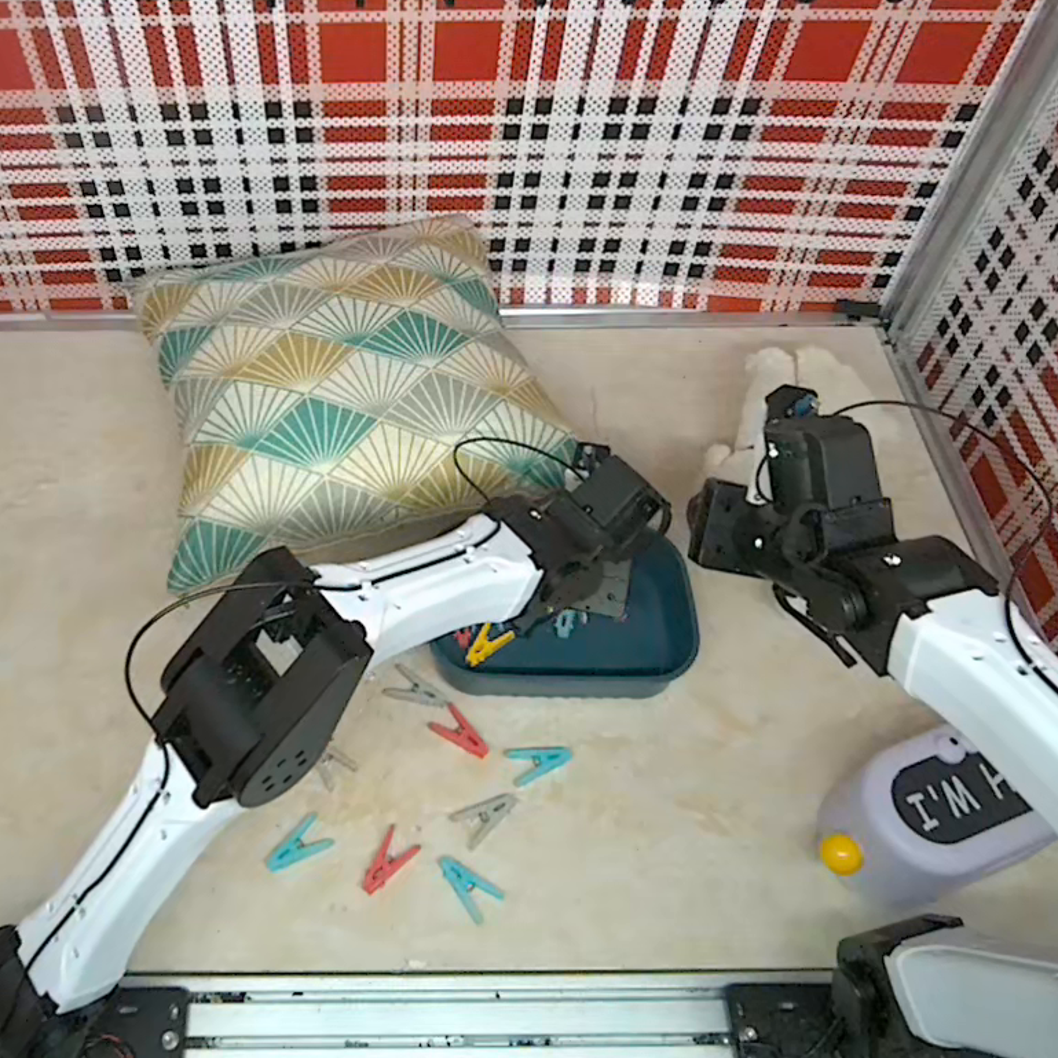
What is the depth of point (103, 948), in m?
0.632
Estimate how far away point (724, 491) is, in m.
0.763
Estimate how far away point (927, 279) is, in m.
1.196
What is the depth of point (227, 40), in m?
1.002
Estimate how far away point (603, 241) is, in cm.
122.9
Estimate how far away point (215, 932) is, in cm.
81.3
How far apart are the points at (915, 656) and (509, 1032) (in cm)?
43.9
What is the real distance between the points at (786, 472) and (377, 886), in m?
0.466
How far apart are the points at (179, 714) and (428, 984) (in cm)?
36.2
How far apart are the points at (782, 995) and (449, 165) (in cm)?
84.3
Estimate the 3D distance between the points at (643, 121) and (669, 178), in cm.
8.5
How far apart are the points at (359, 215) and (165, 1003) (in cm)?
82.3
